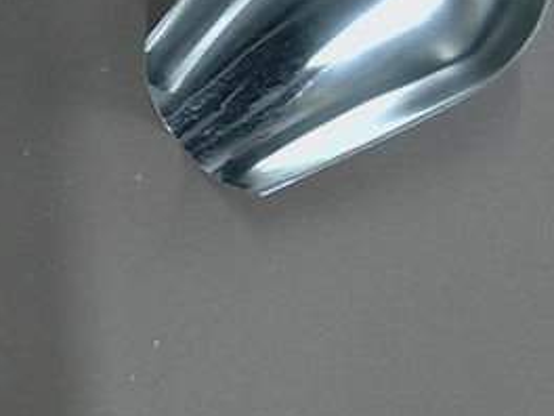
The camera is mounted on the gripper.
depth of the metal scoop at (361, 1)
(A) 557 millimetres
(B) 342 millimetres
B
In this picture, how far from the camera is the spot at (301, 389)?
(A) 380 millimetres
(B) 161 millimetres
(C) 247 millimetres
A
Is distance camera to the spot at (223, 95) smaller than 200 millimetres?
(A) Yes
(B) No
B
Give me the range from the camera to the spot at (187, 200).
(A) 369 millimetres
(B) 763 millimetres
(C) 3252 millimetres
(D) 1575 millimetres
A
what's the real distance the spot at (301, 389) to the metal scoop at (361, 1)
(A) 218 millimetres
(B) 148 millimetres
B
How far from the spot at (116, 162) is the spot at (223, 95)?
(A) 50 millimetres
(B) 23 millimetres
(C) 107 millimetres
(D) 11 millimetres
A
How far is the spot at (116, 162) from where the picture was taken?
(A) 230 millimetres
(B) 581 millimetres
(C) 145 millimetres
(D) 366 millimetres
D
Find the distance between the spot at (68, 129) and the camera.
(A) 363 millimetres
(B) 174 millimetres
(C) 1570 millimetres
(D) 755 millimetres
A
